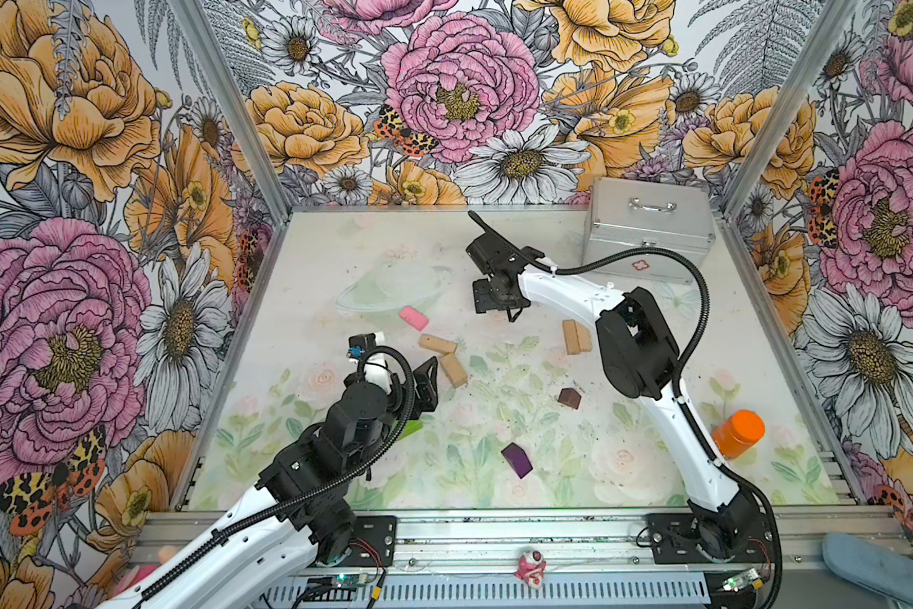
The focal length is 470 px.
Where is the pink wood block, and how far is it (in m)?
(417, 319), 1.014 m
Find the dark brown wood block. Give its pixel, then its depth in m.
(568, 396), 0.898 m
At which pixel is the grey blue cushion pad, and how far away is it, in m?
(870, 565), 0.710 m
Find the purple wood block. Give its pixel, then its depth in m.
(516, 457), 0.830 m
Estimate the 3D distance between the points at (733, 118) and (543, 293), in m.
0.69
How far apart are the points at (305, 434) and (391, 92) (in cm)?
71.8
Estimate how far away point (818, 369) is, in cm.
96.3
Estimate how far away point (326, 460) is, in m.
0.60
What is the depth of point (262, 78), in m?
0.99
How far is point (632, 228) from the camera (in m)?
0.99
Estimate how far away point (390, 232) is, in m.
1.22
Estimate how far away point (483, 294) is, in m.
0.95
